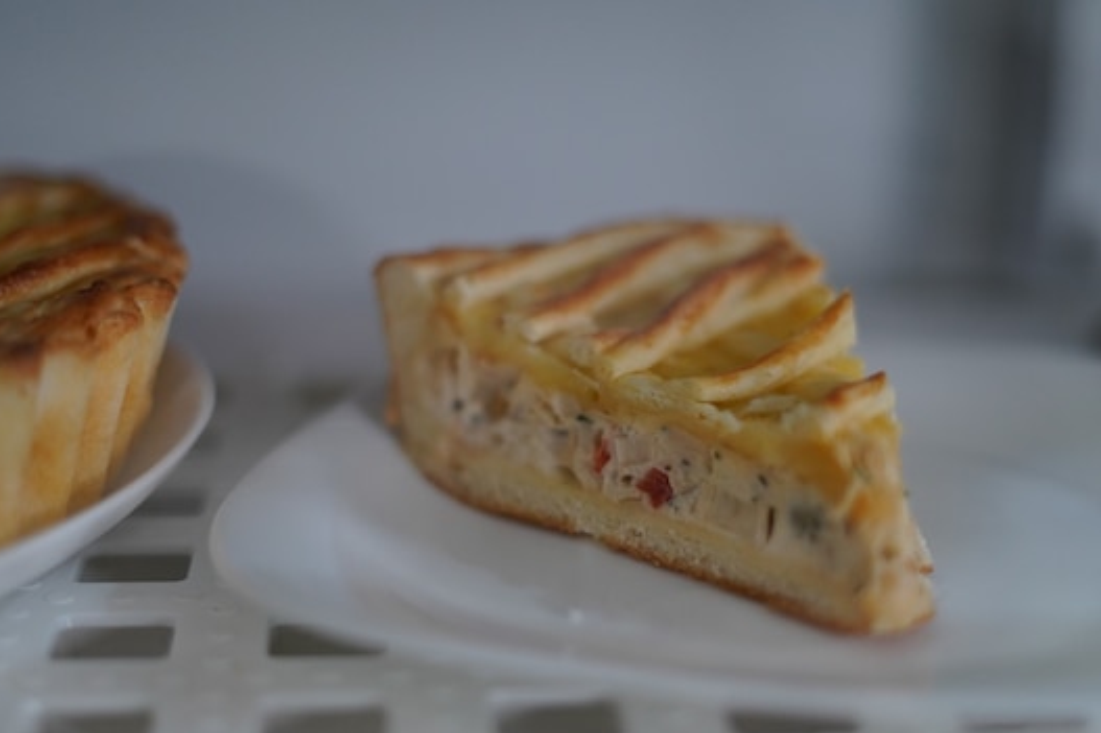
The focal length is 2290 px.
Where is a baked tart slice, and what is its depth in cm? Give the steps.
Location: (665, 410)
Edge pixels: (377, 280), (924, 544)
Span in pixels = sqrt((924 - 377)^2 + (544 - 280)^2) = 607 px
Actual span: about 10.5 cm
Depth = focal length * actual span / span in pixels = 2290 * 10.5 / 607 = 39.6 cm
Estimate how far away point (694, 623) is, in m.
0.368
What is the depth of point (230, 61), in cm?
49.2
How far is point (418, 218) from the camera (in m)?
0.517
